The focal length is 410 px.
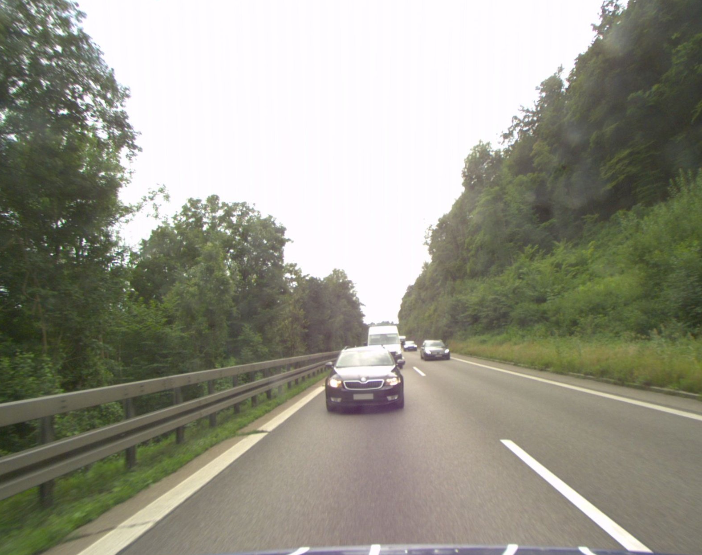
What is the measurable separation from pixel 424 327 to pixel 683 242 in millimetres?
54263

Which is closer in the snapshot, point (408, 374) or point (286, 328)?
point (408, 374)

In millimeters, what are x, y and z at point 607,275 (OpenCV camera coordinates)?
(20368, -118, 31193)

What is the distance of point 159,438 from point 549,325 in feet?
86.5

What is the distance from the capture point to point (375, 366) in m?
10.4

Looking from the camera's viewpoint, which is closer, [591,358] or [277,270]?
[591,358]

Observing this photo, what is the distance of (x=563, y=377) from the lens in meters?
14.4

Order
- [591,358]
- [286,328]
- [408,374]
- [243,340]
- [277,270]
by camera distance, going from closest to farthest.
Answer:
[591,358], [408,374], [243,340], [277,270], [286,328]

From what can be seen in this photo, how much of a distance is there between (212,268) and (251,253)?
8.02 metres

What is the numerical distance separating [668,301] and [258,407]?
1816cm

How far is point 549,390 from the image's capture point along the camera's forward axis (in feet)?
38.6

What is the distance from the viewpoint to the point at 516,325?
31272 mm

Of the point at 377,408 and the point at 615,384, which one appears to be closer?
the point at 377,408

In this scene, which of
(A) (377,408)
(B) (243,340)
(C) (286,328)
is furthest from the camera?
(C) (286,328)

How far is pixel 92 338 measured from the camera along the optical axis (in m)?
11.4

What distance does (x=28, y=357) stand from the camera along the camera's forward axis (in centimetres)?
1063

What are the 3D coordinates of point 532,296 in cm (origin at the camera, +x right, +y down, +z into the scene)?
(1395, 145, 3035)

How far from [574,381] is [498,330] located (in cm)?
2235

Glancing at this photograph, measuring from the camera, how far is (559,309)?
25455mm

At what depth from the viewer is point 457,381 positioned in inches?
612

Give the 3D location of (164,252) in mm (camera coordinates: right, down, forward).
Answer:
(-13504, -1647, 31219)

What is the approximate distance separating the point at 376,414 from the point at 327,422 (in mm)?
1282

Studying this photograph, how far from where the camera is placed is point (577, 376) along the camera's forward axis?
13594mm
